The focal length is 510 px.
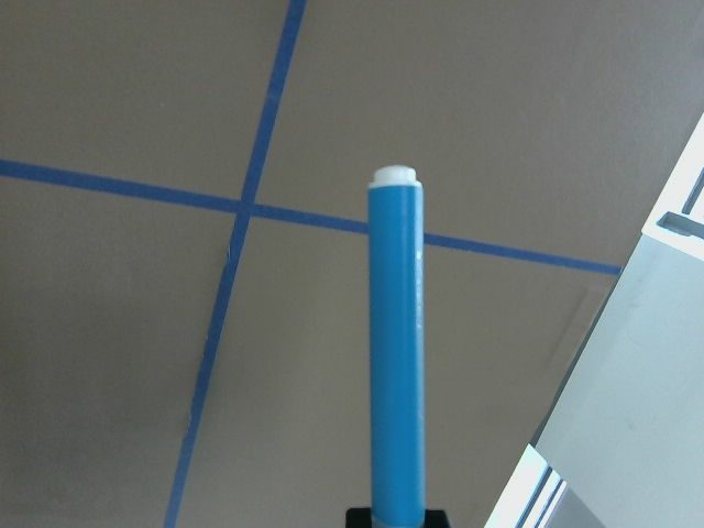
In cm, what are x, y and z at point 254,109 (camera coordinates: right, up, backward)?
(-6.2, 9.7, -32.2)

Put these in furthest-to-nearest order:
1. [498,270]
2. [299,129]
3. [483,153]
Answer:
[498,270]
[483,153]
[299,129]

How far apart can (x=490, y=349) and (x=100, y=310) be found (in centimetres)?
35.2

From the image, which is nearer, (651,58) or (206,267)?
(206,267)

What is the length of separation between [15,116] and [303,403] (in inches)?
11.89

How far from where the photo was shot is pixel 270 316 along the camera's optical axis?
39.5cm

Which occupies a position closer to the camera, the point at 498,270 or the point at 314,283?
the point at 314,283

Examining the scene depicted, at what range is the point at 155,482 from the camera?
16.85 inches

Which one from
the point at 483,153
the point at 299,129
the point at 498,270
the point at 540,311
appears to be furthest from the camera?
the point at 540,311

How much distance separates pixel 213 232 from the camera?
349mm

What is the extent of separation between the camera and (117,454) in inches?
15.81

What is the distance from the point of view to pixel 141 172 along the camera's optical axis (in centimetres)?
31.4

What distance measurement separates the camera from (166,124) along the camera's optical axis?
1.009ft

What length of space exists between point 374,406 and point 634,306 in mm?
999

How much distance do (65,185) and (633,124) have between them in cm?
44.4

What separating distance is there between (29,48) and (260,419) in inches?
12.44

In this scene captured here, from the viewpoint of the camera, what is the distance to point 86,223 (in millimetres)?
316

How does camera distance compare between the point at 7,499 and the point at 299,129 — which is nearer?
the point at 299,129

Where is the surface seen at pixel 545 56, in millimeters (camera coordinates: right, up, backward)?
(145, 155, -381)

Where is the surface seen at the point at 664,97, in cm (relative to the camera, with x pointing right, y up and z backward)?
(27.2, 14.3, -43.9)

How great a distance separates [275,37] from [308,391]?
0.933ft

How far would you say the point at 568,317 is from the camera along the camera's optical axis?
0.526 metres

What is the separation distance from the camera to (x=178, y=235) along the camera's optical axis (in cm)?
34.1
